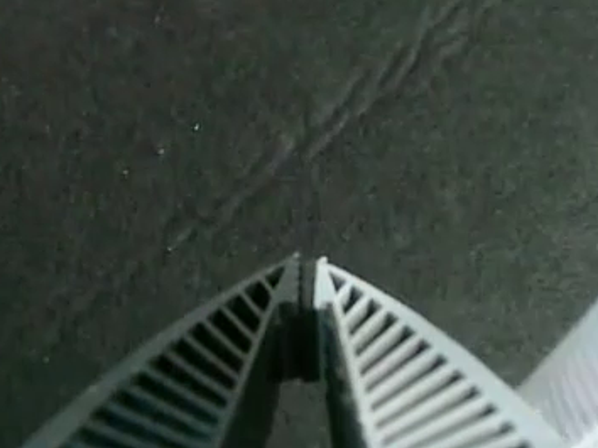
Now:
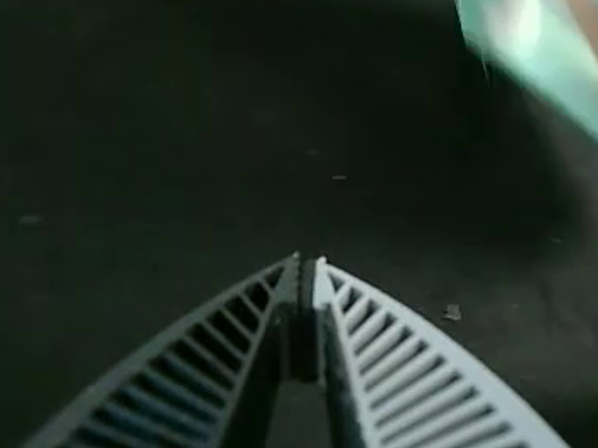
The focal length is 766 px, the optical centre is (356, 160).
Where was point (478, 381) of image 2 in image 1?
on the gripper
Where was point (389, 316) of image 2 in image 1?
on the gripper
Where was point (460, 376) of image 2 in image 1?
on the gripper
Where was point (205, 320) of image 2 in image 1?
on the gripper
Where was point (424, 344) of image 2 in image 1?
on the gripper
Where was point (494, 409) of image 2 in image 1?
on the gripper
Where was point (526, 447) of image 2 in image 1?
on the gripper
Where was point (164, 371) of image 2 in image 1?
on the gripper
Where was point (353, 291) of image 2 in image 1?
on the gripper
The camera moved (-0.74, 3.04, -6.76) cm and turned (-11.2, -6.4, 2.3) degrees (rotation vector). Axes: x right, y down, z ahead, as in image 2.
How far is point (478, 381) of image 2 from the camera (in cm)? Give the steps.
Same point in image 1: it moves with the camera, so can't triangulate
Estimated depth ≈ 9.8 cm
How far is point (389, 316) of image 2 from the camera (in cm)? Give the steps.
Same point in image 1: it moves with the camera, so can't triangulate
Estimated depth ≈ 11.6 cm
